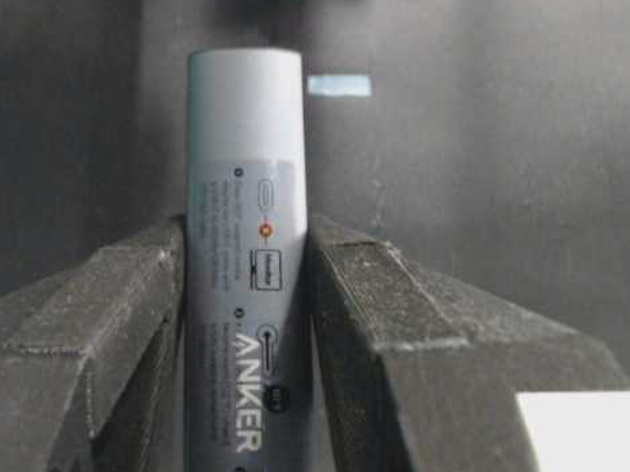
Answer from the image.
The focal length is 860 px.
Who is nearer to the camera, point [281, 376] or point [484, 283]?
Point [281, 376].
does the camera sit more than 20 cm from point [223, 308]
No.
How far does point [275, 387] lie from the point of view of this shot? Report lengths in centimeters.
The depth is 13.5 cm.
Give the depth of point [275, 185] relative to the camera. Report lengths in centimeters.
Its depth is about 14.1 cm.
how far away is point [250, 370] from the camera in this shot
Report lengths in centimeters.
Point [250, 370] sits about 13.4 cm away.
